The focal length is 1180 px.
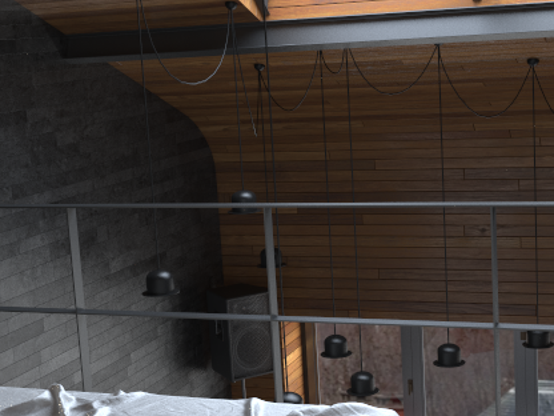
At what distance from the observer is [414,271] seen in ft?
31.0

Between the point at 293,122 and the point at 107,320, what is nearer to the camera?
the point at 107,320

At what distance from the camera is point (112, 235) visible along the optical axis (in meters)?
8.29

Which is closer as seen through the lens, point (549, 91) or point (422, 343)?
point (549, 91)

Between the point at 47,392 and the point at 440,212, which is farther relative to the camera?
the point at 440,212

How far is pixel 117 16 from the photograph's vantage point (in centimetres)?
735

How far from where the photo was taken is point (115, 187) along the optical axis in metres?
8.33

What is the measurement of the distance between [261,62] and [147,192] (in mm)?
1458

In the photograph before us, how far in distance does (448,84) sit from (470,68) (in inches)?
15.0

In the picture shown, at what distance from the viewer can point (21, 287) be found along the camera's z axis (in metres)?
7.25

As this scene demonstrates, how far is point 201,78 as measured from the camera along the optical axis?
843 centimetres

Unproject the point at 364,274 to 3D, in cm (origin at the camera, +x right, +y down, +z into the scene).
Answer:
(71, 54, 960)

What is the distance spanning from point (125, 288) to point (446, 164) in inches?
105

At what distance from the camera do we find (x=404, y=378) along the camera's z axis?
10.1m

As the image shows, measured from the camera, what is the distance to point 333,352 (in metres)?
7.65

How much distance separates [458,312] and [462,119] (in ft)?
5.19

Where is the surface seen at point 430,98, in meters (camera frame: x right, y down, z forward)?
(1.10, -0.78, 8.49)

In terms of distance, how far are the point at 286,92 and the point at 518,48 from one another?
74.7 inches

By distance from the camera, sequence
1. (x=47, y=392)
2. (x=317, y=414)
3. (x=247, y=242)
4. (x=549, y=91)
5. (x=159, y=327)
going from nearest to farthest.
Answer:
(x=317, y=414) → (x=47, y=392) → (x=549, y=91) → (x=159, y=327) → (x=247, y=242)

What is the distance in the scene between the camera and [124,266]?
8.45m

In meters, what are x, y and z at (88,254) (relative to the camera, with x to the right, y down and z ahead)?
(-1.28, 0.31, 7.99)

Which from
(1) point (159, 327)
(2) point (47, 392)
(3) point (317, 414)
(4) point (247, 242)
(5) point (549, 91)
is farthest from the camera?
(4) point (247, 242)

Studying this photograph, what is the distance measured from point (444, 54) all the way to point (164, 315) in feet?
10.7
